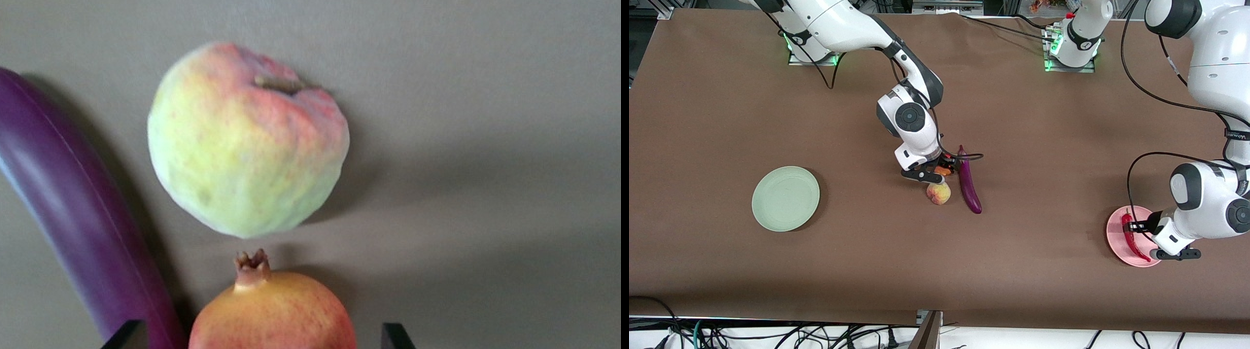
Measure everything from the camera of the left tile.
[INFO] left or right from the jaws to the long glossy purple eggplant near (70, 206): left
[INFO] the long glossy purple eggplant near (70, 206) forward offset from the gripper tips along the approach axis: 1.4 in
